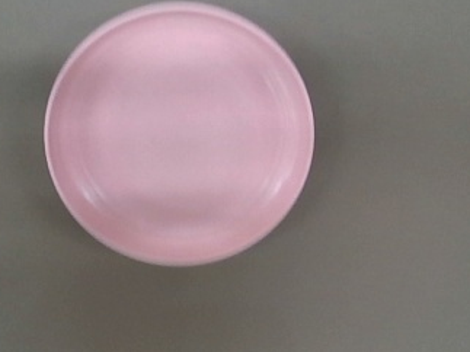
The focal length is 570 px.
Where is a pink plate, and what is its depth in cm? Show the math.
Pixel: (179, 118)
Opposite edges: (45, 134), (313, 134)
Size in the image = 313 − 45 = 268 px
Real size ≈ 19.5 cm
Depth = focal length × real size / size in the image = 570 × 19.5 / 268 = 41.5 cm
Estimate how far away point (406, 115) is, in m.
0.439
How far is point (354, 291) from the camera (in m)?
0.501
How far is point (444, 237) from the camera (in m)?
0.484
